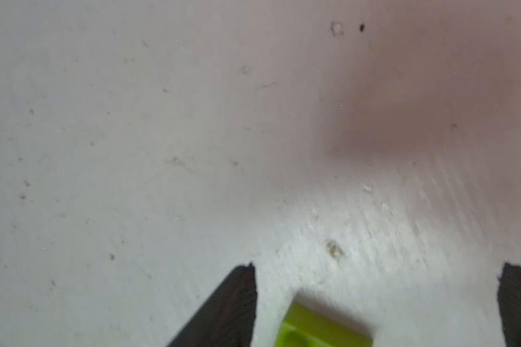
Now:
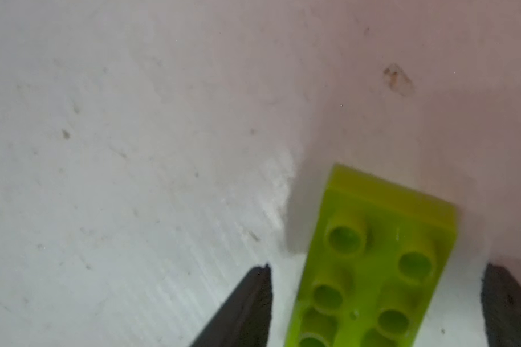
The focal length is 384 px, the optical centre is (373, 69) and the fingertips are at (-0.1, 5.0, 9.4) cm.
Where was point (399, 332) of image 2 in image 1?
out of view
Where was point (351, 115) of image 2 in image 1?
[305, 269]
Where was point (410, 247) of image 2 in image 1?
out of view
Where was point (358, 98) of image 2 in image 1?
[310, 259]
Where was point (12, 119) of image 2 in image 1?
[77, 242]
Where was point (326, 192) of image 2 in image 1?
[281, 326]
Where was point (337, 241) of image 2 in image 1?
out of view
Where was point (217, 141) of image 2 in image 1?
[214, 274]
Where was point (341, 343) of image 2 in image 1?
out of view
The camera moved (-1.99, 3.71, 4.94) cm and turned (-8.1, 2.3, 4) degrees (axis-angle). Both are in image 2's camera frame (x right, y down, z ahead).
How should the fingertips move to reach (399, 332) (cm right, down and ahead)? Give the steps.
In image 1: out of view, so can't triangulate
Depth ≈ 8.9 cm
Right of the camera ≈ 0.6 cm
Down from the camera ≈ 5.7 cm
From the fingertips = (right, down, depth) - fingertips = (0.6, 5.7, 8.9) - (-0.1, 5.0, 9.4) = (0.7, 0.7, -0.5) cm
Between the fingers? yes
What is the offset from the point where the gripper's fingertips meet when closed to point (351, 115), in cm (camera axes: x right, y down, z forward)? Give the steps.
In image 1: (305, 269)
Lens distortion: small, but non-square pixels can throw off triangulation
Depth ≈ 9.1 cm
Right of the camera = (x - centre x) * depth / focal length = (351 - 373) * 9.1 / 384 = -0.5 cm
Down from the camera = (y - centre y) * depth / focal length = (115 - 69) * 9.1 / 384 = 1.1 cm
From the fingertips = (right, down, depth) - fingertips = (-0.5, 1.1, 9.1) - (-0.1, 5.0, 9.4) = (-0.4, -3.9, -0.3) cm
Between the fingers? no
